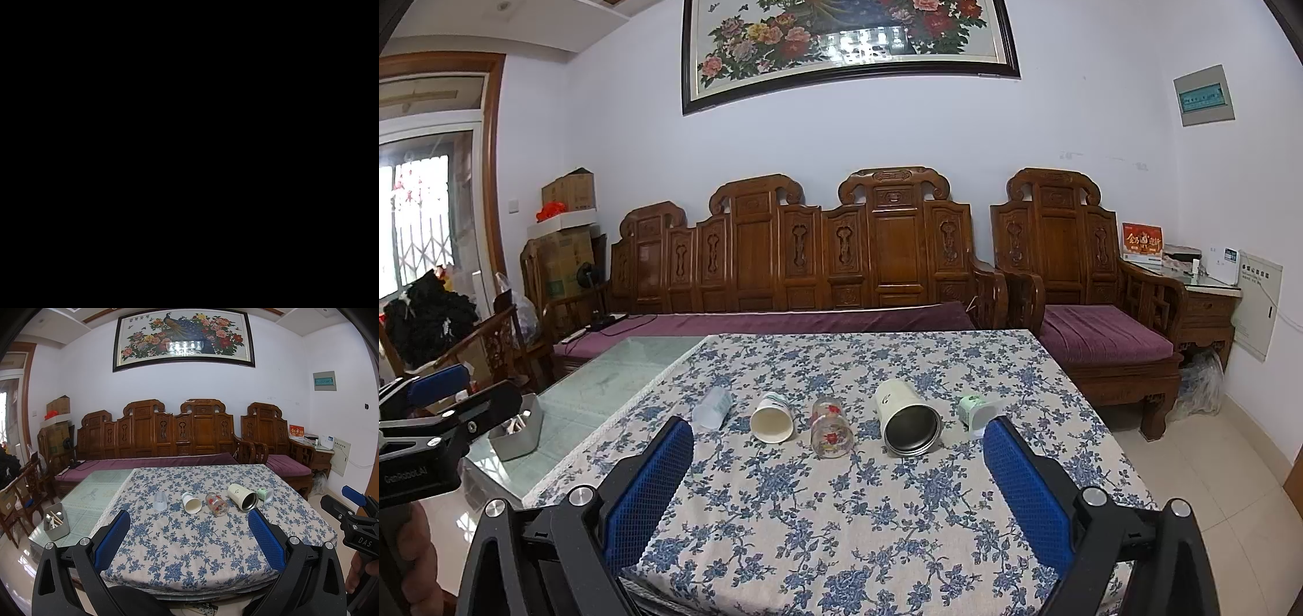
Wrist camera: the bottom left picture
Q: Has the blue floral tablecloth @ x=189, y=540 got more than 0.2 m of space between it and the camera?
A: yep
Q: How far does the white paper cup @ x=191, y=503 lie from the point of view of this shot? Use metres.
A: 0.562 m
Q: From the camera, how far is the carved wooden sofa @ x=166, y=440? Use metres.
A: 1.641 m
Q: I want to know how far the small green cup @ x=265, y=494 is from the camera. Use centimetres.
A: 58.5 cm
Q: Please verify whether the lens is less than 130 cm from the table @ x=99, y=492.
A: yep
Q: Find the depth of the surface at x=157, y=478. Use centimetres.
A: 88.2 cm
